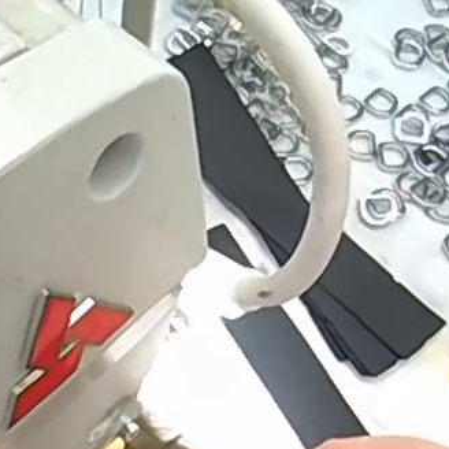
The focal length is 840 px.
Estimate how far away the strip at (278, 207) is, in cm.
44.3
